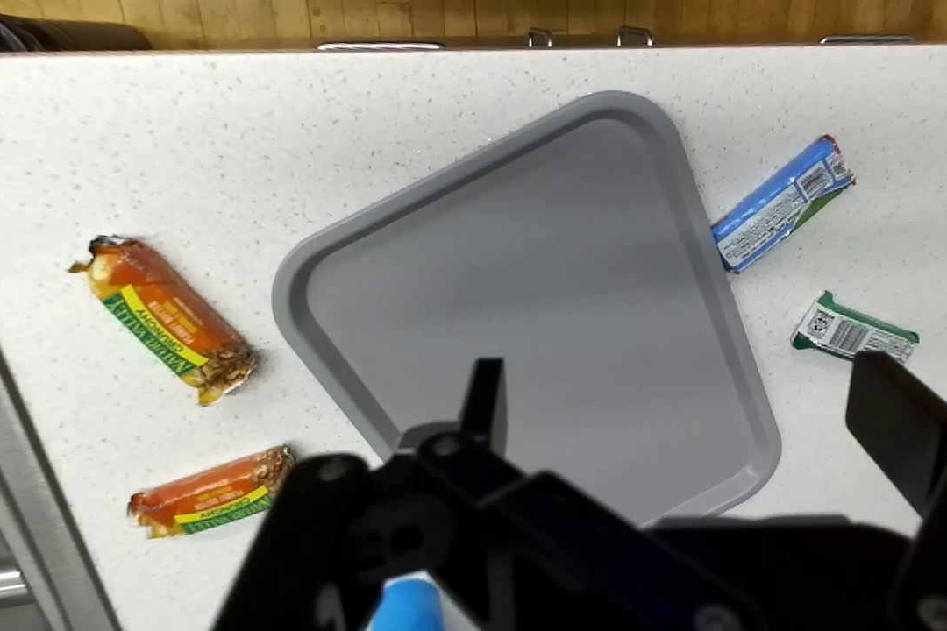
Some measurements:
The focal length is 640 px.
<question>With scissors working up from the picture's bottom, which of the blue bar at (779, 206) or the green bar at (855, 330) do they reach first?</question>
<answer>the green bar</answer>
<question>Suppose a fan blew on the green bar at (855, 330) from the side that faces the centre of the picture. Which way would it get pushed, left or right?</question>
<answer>right</answer>
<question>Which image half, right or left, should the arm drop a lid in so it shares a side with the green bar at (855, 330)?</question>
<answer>right</answer>
